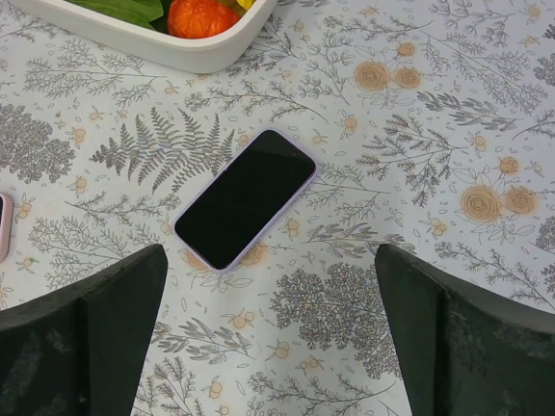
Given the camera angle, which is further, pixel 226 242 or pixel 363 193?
pixel 363 193

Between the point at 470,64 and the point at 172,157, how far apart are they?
35.3 centimetres

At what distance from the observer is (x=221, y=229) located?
36.7 cm

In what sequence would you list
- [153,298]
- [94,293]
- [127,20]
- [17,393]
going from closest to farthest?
1. [17,393]
2. [94,293]
3. [153,298]
4. [127,20]

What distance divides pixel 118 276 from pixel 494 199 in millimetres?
386

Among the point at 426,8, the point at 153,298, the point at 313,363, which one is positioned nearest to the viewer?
the point at 153,298

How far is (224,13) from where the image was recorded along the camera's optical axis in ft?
1.198

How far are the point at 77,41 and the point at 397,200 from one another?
1.363ft

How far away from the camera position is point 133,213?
0.385m

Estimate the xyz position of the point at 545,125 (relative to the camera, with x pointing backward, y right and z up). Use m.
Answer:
(-0.408, 0.291, 0.089)

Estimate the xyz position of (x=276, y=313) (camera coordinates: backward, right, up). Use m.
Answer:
(-0.355, -0.001, -0.099)

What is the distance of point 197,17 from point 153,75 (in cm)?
10.1

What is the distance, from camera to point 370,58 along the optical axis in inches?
17.13

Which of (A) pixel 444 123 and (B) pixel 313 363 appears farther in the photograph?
(A) pixel 444 123

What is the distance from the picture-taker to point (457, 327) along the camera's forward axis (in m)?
0.085

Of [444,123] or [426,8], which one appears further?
[426,8]

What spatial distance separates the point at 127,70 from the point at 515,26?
0.461 meters

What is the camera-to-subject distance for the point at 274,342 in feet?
1.143

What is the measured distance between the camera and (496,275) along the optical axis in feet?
1.190

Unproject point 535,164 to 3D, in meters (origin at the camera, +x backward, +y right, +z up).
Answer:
(-0.395, 0.270, 0.046)

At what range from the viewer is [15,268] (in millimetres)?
370

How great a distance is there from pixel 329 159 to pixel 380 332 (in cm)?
17.9

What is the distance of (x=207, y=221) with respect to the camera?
1.213 ft
